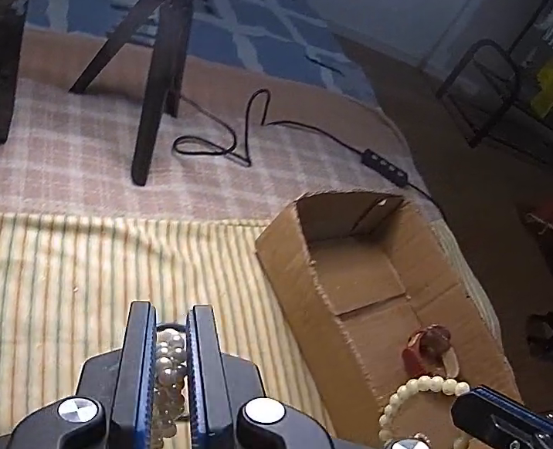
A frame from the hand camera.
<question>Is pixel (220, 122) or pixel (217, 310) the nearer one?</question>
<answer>Pixel (217, 310).</answer>
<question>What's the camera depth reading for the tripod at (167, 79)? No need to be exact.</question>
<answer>369 mm.</answer>
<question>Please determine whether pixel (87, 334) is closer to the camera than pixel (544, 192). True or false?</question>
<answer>True.</answer>
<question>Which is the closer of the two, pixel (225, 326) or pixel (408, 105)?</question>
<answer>Pixel (225, 326).</answer>
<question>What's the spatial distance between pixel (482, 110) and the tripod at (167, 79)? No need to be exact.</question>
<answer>2236 mm.</answer>
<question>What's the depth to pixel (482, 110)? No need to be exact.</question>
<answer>2230 mm.</answer>
